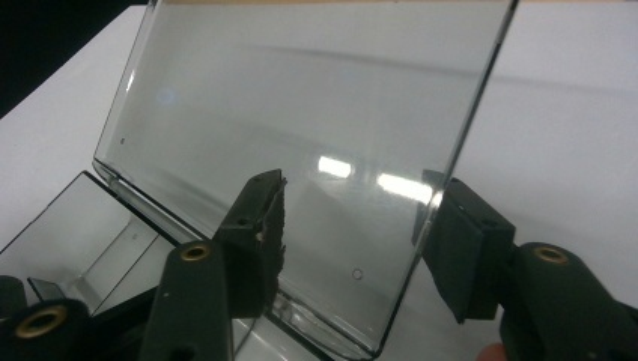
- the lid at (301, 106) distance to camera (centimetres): 21.1
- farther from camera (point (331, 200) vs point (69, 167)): point (69, 167)
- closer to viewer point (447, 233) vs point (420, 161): point (447, 233)
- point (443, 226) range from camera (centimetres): 8.8
